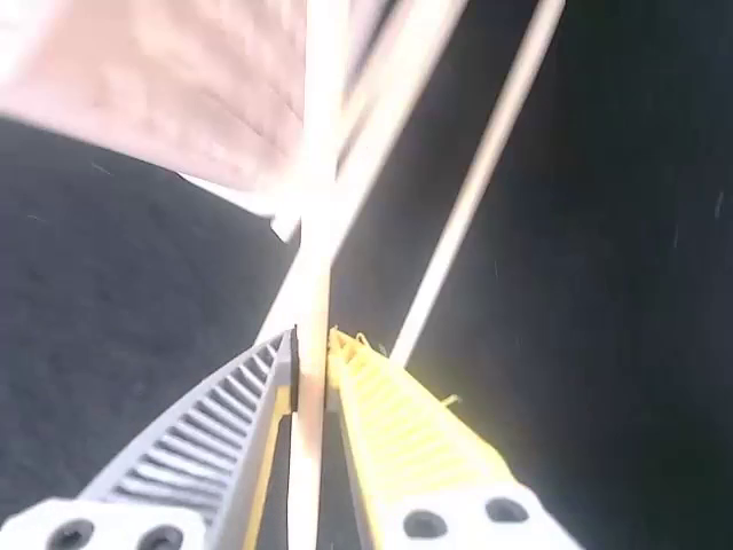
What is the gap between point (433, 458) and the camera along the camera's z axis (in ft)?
0.29

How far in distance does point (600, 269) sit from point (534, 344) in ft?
0.13

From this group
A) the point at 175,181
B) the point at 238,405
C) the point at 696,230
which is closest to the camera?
the point at 238,405

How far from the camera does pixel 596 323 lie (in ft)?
0.71

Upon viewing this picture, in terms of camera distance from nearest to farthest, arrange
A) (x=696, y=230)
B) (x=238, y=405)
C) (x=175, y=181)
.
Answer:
(x=238, y=405)
(x=696, y=230)
(x=175, y=181)

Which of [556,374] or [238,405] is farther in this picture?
[556,374]

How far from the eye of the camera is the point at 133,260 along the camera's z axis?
0.827 ft

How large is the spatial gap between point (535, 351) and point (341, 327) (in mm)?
83

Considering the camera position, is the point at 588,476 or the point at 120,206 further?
the point at 120,206

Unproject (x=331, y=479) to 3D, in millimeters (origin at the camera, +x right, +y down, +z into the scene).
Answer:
(-10, 93, 230)

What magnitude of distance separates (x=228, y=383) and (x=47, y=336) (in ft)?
0.66

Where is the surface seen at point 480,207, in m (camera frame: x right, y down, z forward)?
(0.054, -0.026, 0.224)

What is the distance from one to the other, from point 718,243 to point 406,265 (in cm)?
12.4

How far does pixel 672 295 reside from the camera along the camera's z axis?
210 millimetres

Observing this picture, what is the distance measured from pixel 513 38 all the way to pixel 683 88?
71 millimetres

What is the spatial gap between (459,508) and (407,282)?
0.16 metres

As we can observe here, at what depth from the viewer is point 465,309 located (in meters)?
0.23

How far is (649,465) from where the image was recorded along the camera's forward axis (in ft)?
0.69

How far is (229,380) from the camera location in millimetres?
104

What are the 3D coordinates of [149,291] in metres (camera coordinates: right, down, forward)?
(-0.098, 0.011, 0.251)

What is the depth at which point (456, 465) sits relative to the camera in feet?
0.28

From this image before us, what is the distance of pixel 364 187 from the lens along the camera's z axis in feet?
0.76
